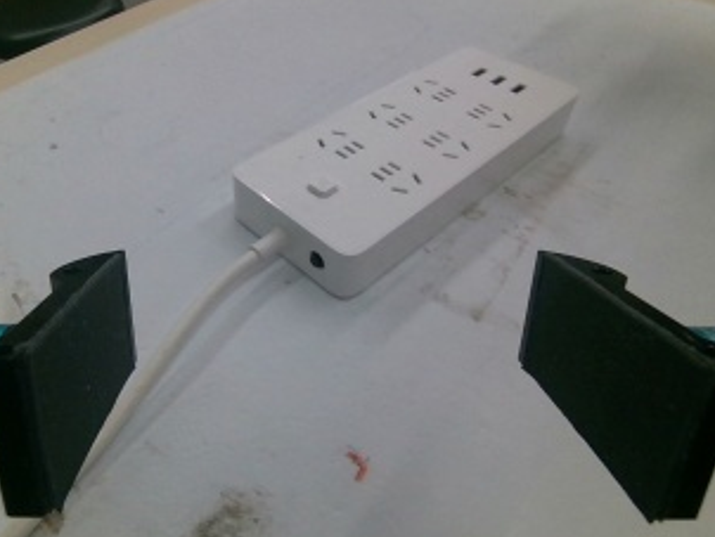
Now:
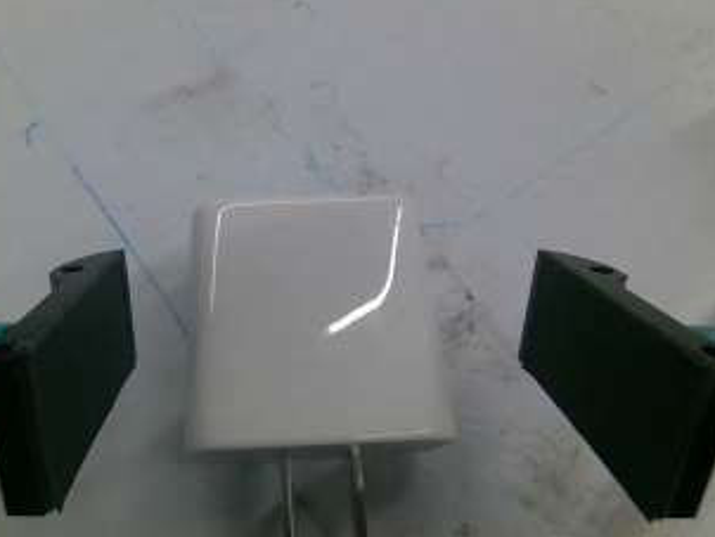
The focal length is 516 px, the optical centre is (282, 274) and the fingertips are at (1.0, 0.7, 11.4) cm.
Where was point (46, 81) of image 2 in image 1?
out of view
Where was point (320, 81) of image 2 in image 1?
out of view
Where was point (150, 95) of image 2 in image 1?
out of view
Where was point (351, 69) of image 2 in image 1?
[19, 231]
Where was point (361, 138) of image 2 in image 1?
[18, 266]
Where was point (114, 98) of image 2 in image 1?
out of view
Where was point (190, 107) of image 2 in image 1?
out of view
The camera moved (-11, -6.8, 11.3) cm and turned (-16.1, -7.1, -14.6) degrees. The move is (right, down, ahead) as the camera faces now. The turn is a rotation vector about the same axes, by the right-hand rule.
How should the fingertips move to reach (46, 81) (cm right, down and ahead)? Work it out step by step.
In image 1: out of view, so can't triangulate
Depth by eye ≈ 15.2 cm
Right of the camera = (x - centre x) × depth / focal length = (46 - 282) × 15.2 / 516 = -7.0 cm
Down from the camera = (y - centre y) × depth / focal length = (81 - 274) × 15.2 / 516 = -5.7 cm
From the fingertips = (right, down, depth) - fingertips = (-7.0, -5.7, 15.2) - (1.0, 0.7, 11.4) = (-8.0, -6.4, 3.8) cm
Between the fingers? no
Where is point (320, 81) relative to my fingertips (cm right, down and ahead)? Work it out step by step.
In image 1: out of view, so can't triangulate
Depth by eye ≈ 15.4 cm
Right of the camera = (x - centre x) × depth / focal length = (320 - 282) × 15.4 / 516 = 1.1 cm
Down from the camera = (y - centre y) × depth / focal length = (81 - 274) × 15.4 / 516 = -5.8 cm
From the fingertips = (right, down, depth) - fingertips = (1.1, -5.8, 15.4) - (1.0, 0.7, 11.4) = (0.1, -6.5, 4.0) cm
Between the fingers? no
